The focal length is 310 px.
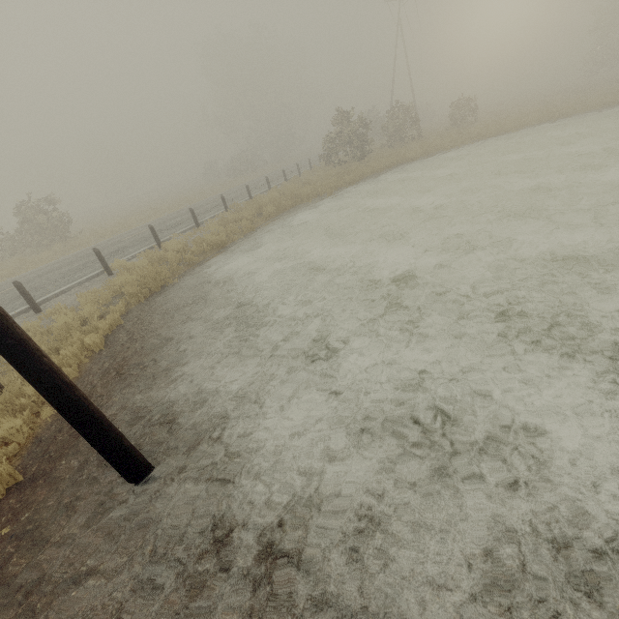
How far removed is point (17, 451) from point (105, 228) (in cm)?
2446

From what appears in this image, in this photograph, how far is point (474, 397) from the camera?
3646 millimetres

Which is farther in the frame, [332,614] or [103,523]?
[103,523]

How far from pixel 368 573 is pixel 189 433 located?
266cm

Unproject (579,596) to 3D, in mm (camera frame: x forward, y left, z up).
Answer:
(2086, -1822, -1933)

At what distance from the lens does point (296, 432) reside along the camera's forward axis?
3.74 meters

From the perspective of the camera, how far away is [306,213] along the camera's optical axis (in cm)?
1402

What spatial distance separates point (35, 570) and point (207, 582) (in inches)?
72.1

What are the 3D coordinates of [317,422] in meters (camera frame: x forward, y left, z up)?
(3.81, -0.10, -1.39)

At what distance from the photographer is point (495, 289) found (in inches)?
216

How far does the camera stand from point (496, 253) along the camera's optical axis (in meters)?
6.63

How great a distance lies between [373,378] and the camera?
425 centimetres

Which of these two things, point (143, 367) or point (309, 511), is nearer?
point (309, 511)

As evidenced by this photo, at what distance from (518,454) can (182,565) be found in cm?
327

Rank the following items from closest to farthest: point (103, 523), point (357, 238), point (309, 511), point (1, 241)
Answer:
point (309, 511)
point (103, 523)
point (357, 238)
point (1, 241)

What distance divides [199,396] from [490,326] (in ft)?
14.8

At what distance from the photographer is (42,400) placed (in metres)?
5.47

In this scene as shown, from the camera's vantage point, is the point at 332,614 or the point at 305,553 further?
the point at 305,553

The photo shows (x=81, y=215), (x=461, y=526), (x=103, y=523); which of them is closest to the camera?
(x=461, y=526)

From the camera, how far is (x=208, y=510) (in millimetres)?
3135

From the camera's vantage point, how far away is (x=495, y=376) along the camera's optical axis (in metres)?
3.83

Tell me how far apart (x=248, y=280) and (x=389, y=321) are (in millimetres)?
4432
